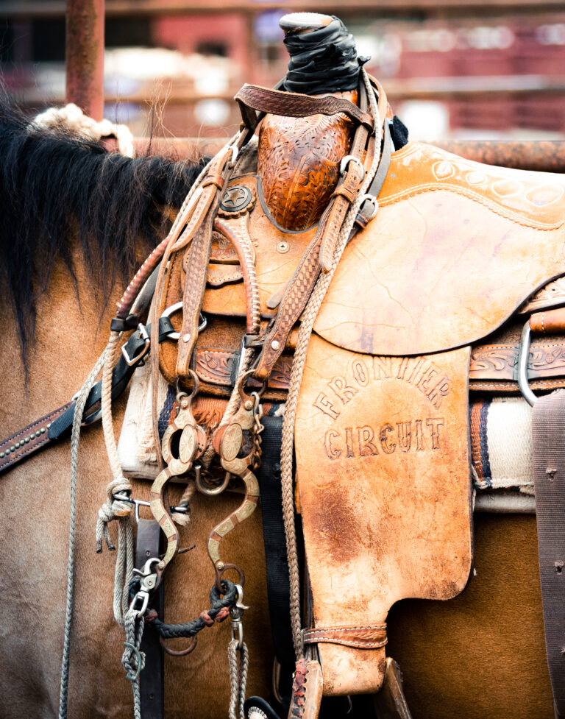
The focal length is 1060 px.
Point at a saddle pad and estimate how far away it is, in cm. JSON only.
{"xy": [485, 439], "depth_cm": 121.7}
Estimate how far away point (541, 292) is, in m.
1.25
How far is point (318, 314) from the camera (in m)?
1.29
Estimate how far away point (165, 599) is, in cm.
132.8
